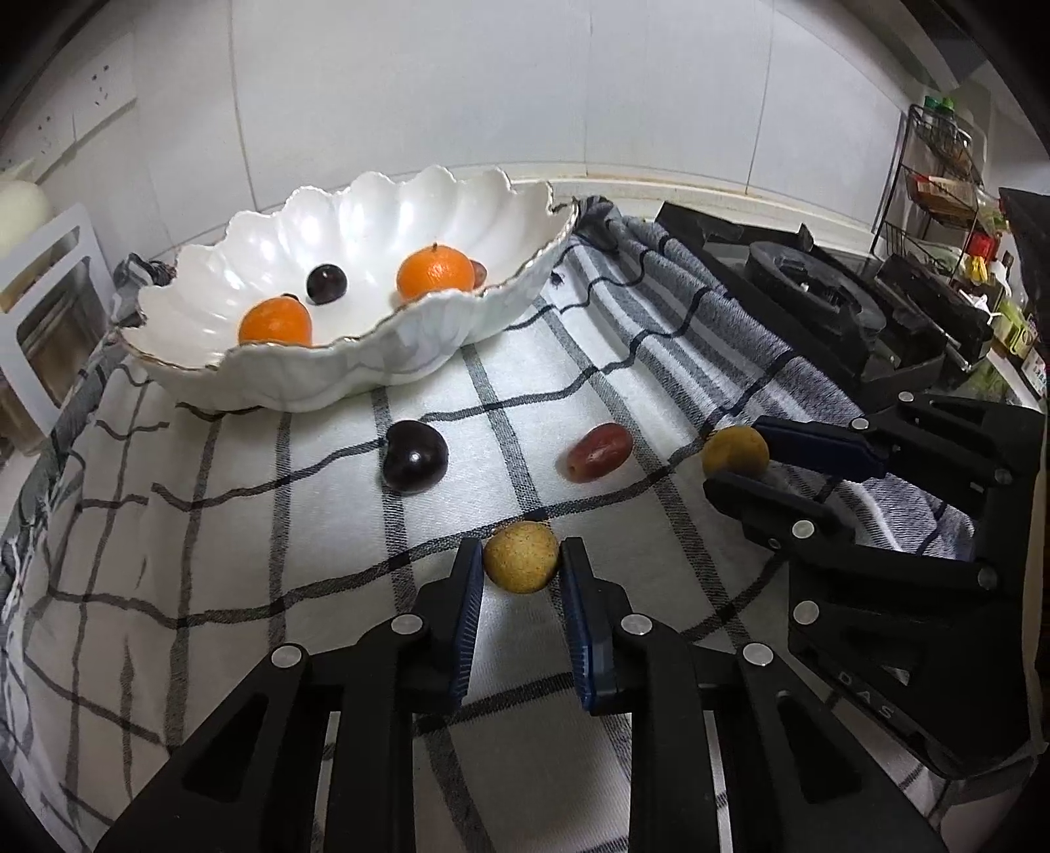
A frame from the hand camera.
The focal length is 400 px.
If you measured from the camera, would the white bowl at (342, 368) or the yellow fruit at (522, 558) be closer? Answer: yellow fruit
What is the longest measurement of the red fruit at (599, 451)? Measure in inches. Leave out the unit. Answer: 1.3
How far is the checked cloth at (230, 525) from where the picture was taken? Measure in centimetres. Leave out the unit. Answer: 14.2
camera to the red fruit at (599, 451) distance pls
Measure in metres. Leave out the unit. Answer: 0.160
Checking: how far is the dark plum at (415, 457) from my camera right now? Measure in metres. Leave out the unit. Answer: 0.147
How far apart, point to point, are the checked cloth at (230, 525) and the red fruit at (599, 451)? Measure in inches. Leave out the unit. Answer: 6.5
